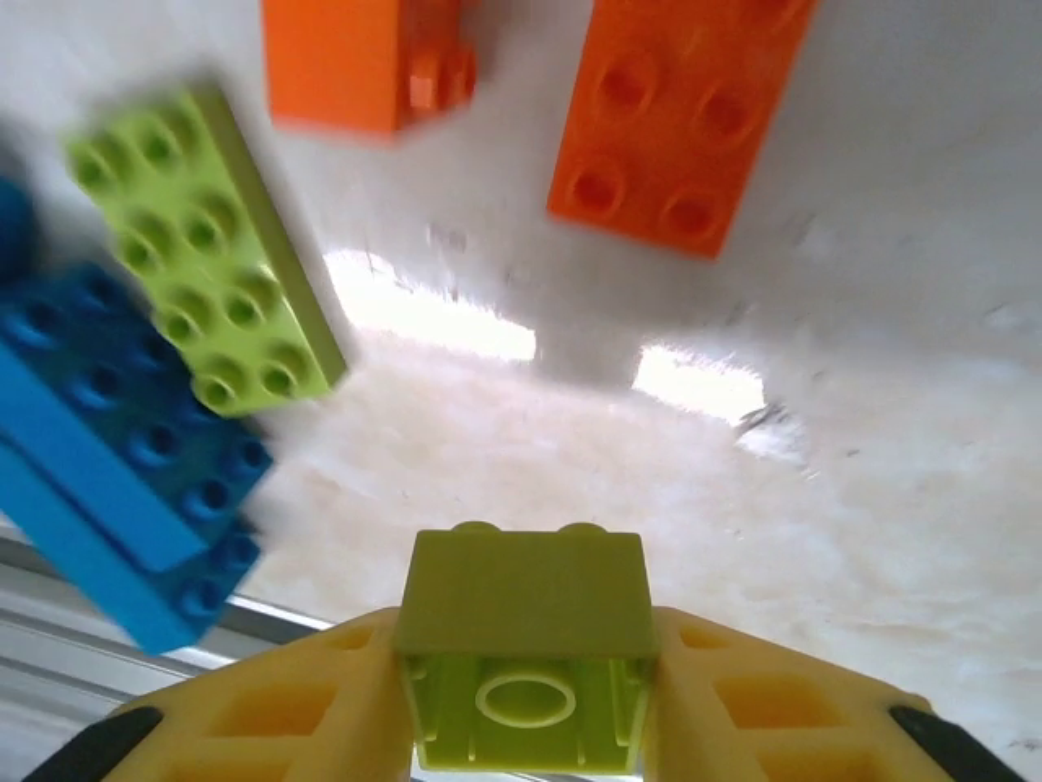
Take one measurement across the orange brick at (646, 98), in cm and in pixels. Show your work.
Physical size ≈ 3.0 cm
Edge pixels: (578, 80), (766, 130)
Size in the image = √((766 - 578)² + (130 - 80)²) = 195 px
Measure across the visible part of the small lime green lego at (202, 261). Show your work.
Physical size ≈ 3.2 cm
Edge pixels: (144, 288), (282, 225)
Size in the image = √((282 - 144)² + (288 - 225)²) = 152 px
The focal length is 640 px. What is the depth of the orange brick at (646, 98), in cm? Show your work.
Depth = focal length · physical size / size in the image = 640 · 3.0 / 195 = 9.8 cm
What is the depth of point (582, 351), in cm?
13.5
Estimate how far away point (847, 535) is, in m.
0.146
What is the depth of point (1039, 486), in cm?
13.2
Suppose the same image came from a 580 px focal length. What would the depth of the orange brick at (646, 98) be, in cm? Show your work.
Depth = focal length · physical size / size in the image = 580 · 3.0 / 195 = 8.9 cm
